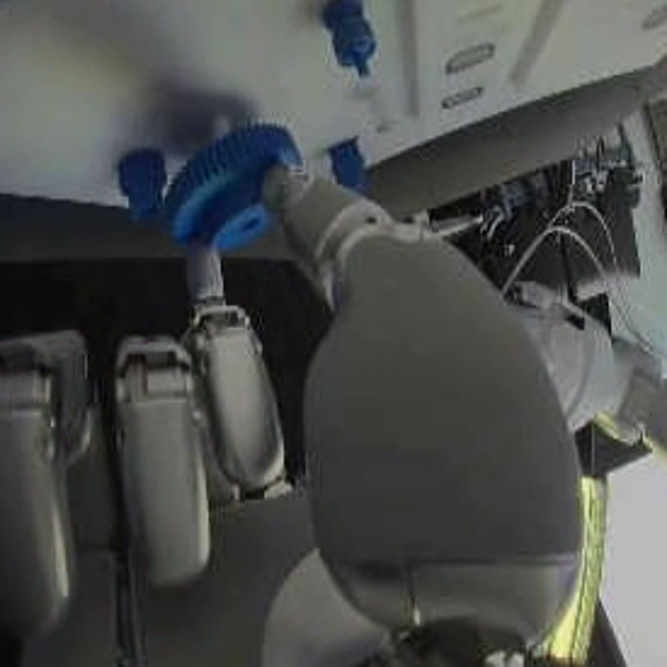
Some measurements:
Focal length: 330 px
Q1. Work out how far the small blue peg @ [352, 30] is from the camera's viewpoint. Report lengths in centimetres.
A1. I'd estimate 8.9 centimetres.

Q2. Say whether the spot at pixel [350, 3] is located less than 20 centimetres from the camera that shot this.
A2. Yes.

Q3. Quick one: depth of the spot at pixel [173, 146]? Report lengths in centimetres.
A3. It's 13.0 centimetres away.

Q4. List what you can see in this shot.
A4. A grey robot hand, a blue gear, a few small blue parts on a white panel, some cables and dark hardware, and a yellow strip.

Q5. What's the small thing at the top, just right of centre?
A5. a blue peg-like part

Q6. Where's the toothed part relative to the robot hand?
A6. It's pinched between the thumb and a finger of the robot hand, next to the white panel.

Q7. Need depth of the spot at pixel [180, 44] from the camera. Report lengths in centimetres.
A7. Close to 7.8 centimetres.

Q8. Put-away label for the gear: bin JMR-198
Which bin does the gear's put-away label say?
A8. The label says bin JMR-198.

